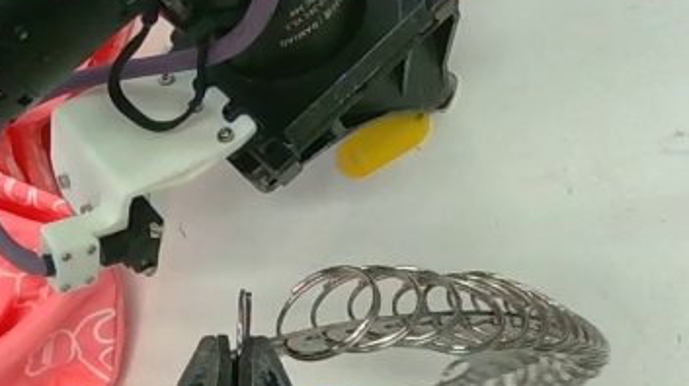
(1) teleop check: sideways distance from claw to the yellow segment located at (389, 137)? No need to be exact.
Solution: right: 7 cm
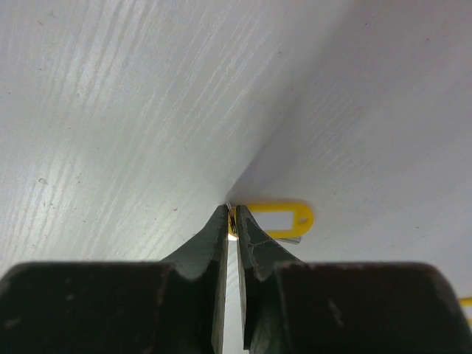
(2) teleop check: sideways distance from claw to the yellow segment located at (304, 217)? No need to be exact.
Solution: right: 4 cm
